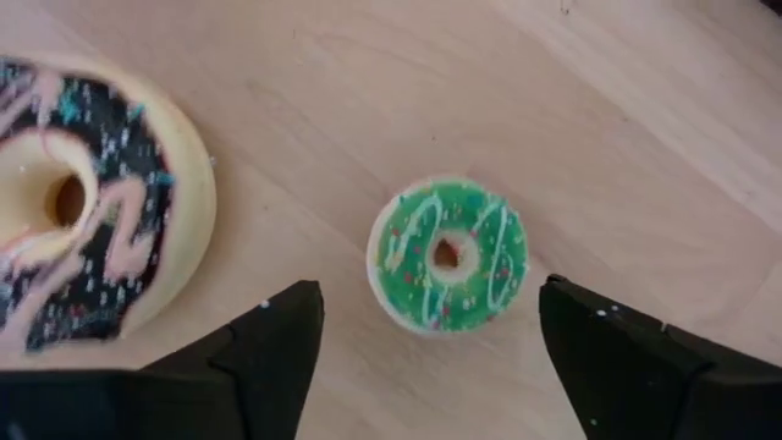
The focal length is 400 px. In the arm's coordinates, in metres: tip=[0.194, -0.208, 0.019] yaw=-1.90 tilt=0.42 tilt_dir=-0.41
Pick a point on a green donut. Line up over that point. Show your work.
Green donut: pixel (446, 254)
Going straight down, the gripper lands at: (429, 289)
Gap right in the image ≈ 0.006 m
Gap up in the image ≈ 0.010 m
Image right, in the arm's axes = (cos(yaw), sin(yaw)) = (cos(-1.90), sin(-1.90)) = (-0.323, -0.946)
Image up, in the arm's axes = (-sin(yaw), cos(yaw)) = (0.946, -0.323)
Move = gap right × image right + gap up × image up = 0.006 × (-0.323, -0.946) + 0.010 × (0.946, -0.323) = (0.008, -0.009) m
Target = tip + move = (0.194, -0.208) + (0.008, -0.009) = (0.202, -0.217) m
Length of the move = √(0.008² + (-0.009)²) = 0.012 m
Lined up already (within 0.02 m)? 0.012 < 0.02, so yes
